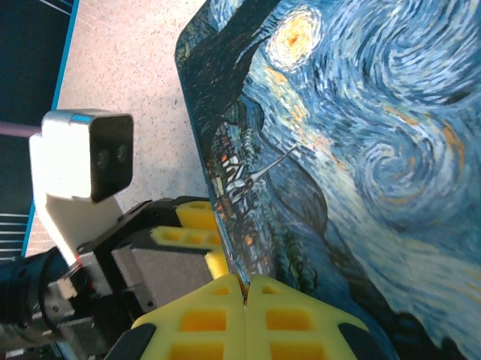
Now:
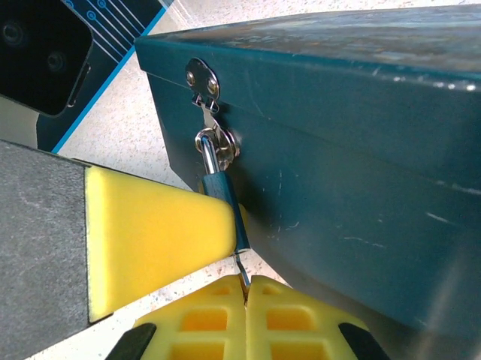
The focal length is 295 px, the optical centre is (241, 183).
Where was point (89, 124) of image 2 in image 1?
[67, 94]
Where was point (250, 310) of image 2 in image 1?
moved
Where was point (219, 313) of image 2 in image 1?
moved
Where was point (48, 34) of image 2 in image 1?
out of view
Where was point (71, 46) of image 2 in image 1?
out of view
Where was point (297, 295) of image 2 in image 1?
on the gripper
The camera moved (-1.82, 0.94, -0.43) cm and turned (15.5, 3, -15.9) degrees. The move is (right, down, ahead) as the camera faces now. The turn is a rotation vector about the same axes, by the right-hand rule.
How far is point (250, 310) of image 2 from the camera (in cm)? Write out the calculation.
In image 1: it moved, so can't triangulate
Depth by eye ≈ 6.9 cm
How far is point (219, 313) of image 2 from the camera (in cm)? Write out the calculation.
In image 1: it moved, so can't triangulate
Depth by eye ≈ 7.2 cm
